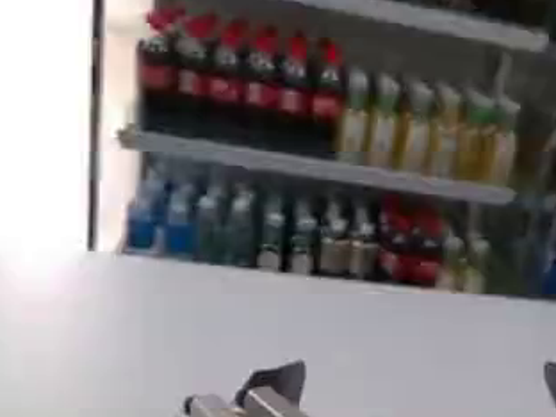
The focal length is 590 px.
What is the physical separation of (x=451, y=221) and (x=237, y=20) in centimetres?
73.2

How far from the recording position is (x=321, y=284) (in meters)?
0.58

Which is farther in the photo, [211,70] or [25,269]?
[211,70]

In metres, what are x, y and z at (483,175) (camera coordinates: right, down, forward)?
(0.492, -0.080, 1.350)

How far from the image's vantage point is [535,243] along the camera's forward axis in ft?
4.12

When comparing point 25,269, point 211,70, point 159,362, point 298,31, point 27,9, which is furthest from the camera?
point 27,9

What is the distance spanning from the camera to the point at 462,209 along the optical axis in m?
1.57

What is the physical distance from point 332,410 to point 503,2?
3.839 feet

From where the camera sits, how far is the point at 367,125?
4.357 feet

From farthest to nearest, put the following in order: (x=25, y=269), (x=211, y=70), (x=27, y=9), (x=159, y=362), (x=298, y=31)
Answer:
(x=27, y=9), (x=298, y=31), (x=211, y=70), (x=25, y=269), (x=159, y=362)

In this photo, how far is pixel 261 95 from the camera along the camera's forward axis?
4.283 feet

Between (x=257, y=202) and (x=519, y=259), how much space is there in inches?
25.38

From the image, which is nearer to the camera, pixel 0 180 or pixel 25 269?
pixel 25 269

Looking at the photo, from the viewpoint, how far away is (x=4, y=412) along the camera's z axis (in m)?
0.38

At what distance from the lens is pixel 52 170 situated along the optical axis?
2037 millimetres

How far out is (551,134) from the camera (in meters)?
1.20

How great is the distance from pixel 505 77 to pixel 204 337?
142.6cm

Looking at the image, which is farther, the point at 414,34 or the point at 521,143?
the point at 414,34

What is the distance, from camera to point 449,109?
131.0 cm

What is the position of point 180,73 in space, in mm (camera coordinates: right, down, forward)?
(-195, -281, 1307)

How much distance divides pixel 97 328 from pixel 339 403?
0.19 m

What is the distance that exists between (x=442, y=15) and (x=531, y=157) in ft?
1.24

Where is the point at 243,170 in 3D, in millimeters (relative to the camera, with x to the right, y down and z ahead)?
(-81, -97, 1561)
